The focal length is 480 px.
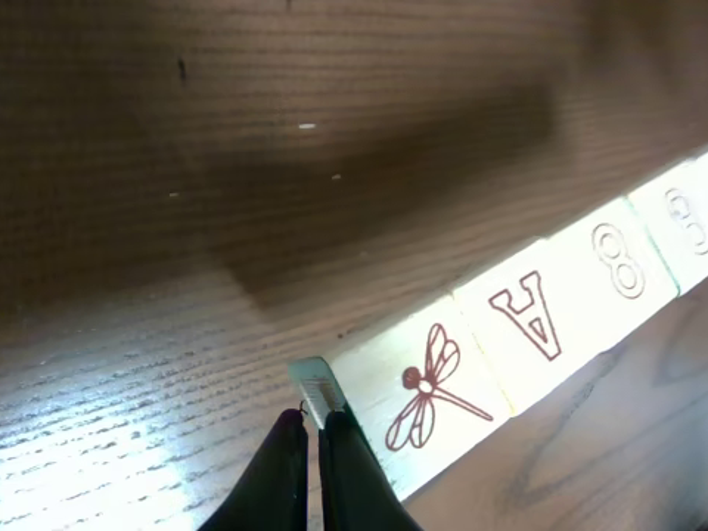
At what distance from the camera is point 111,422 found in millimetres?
117

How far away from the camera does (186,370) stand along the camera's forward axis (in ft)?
0.417

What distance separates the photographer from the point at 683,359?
324 millimetres

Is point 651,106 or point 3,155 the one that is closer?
point 3,155

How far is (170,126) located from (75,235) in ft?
0.116

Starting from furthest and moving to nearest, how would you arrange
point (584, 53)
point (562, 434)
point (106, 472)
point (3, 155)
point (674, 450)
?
point (674, 450)
point (562, 434)
point (584, 53)
point (106, 472)
point (3, 155)

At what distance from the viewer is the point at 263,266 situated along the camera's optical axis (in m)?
0.137

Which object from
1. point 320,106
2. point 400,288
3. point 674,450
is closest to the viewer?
point 320,106

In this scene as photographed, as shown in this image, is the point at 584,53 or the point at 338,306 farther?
the point at 584,53

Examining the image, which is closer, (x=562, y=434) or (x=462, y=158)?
(x=462, y=158)

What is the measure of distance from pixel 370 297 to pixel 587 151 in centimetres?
13.6

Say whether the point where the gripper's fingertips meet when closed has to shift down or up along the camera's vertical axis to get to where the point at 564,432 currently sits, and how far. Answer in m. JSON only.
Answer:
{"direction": "down", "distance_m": 0.050}

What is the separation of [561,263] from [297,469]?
81mm

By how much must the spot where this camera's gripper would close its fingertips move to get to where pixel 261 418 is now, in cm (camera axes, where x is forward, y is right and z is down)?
(4.8, -1.9, 1.2)

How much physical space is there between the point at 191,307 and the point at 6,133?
2.29 inches

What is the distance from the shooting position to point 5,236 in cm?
9.9

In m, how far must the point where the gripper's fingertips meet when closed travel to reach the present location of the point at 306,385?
0.011

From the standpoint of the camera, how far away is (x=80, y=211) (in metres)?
0.107

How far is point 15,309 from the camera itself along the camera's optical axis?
0.101 meters

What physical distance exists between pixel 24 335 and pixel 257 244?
0.202ft

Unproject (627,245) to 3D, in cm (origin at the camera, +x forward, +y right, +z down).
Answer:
(13.0, 7.1, -0.5)

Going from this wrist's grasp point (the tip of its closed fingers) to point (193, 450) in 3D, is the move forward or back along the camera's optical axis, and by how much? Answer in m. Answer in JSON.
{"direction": "forward", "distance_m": 0.037}

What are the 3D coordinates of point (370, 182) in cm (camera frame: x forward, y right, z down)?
(15.6, 0.5, -2.7)

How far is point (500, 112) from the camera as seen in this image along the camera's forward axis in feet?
0.623

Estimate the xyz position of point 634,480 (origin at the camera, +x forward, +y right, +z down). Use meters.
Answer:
(0.306, 0.172, 0.132)

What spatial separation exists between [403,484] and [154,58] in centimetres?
11.0

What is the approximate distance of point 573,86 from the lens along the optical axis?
8.49 inches
